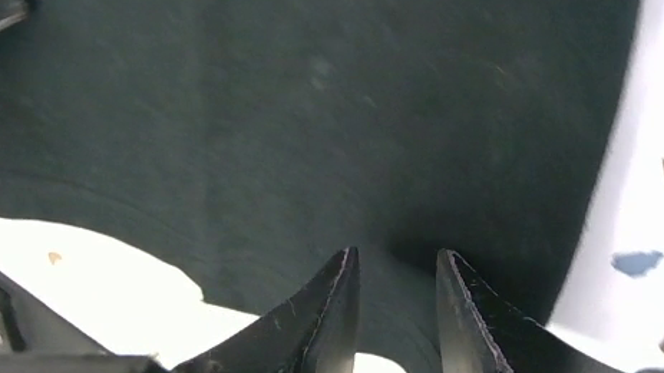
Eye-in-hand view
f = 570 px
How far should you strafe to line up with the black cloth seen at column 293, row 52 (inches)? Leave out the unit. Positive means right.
-1.1

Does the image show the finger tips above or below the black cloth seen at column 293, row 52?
below

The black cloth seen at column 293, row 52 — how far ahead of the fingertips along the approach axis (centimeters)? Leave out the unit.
4.1

